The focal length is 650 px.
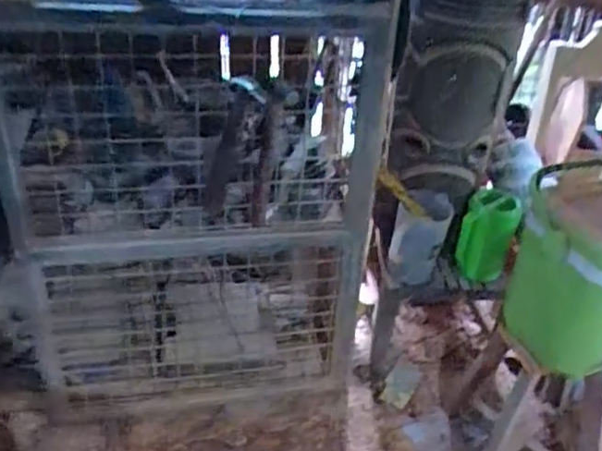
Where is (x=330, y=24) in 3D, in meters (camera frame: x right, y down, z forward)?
(0.062, -0.419, 1.356)

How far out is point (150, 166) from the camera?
1.431 meters

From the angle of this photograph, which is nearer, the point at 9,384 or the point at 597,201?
the point at 597,201

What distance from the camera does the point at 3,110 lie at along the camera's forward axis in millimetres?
1292

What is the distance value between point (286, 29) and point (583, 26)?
1.479m

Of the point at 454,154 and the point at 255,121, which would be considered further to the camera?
the point at 255,121

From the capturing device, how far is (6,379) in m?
1.661

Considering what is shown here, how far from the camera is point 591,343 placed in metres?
1.307

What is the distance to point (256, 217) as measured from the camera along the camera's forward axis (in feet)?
4.765

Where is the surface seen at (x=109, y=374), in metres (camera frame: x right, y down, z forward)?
(-0.482, 0.377, 1.678)

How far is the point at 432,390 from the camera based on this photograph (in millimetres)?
1881

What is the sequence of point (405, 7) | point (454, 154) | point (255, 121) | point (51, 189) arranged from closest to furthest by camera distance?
point (405, 7) → point (51, 189) → point (454, 154) → point (255, 121)

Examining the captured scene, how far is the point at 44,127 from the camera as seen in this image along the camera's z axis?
143.6cm

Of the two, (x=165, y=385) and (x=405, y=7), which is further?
(x=165, y=385)

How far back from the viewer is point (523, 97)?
2.309 m

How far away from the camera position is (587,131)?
2.038m

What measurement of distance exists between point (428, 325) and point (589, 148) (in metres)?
0.777

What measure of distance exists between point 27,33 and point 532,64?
1610 mm

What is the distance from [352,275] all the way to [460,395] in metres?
0.525

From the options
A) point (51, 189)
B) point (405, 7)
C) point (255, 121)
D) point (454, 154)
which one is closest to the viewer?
point (405, 7)

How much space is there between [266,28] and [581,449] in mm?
1283

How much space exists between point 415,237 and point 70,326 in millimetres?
880

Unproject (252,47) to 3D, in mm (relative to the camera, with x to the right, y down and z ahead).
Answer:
(-87, -325, 1198)
